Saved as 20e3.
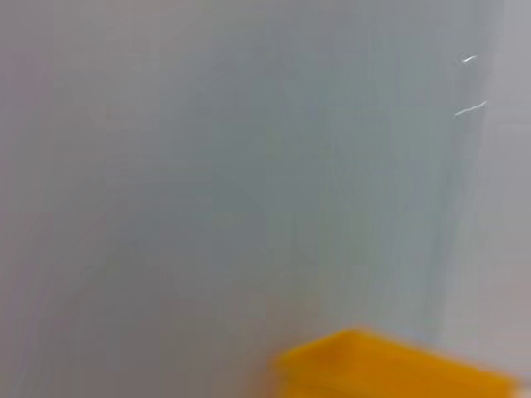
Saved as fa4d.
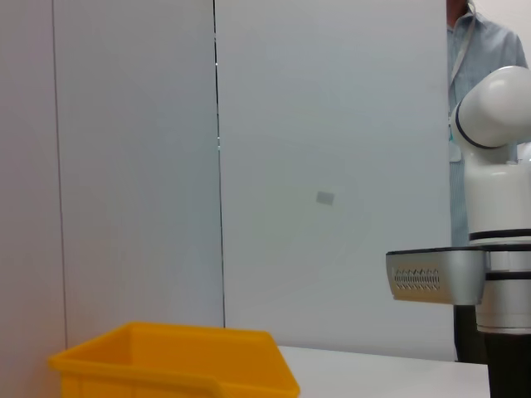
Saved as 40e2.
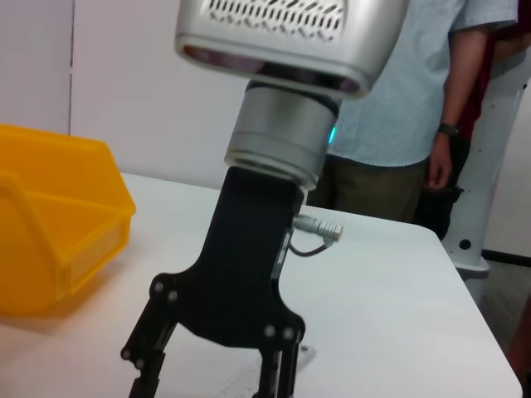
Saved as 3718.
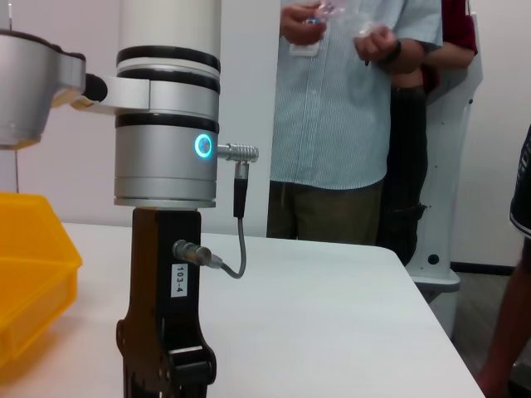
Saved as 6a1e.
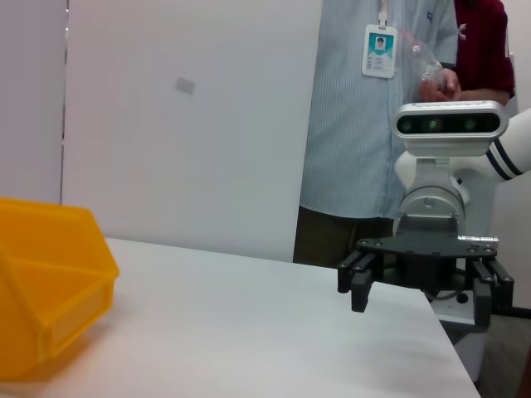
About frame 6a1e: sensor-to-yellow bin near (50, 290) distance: 49.9 cm
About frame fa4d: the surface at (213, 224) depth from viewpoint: 91.6 cm
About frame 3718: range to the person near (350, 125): 110.2 cm
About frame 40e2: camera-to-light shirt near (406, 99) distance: 107.6 cm
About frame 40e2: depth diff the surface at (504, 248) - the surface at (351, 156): 183.5 cm
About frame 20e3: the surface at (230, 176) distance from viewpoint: 42.5 cm
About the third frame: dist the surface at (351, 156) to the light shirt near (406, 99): 16.6 cm
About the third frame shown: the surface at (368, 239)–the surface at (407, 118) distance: 49.4 cm
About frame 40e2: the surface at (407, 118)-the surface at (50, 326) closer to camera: The surface at (50, 326)
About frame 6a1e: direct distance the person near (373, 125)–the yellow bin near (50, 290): 71.2 cm
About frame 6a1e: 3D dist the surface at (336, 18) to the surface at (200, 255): 51.0 cm
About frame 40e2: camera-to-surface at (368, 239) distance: 68.7 cm
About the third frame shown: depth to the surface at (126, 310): 43.0 cm
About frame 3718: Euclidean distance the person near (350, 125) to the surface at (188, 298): 88.5 cm
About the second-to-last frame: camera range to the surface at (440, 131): 189.4 cm
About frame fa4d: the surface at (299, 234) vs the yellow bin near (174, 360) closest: The yellow bin near (174, 360)
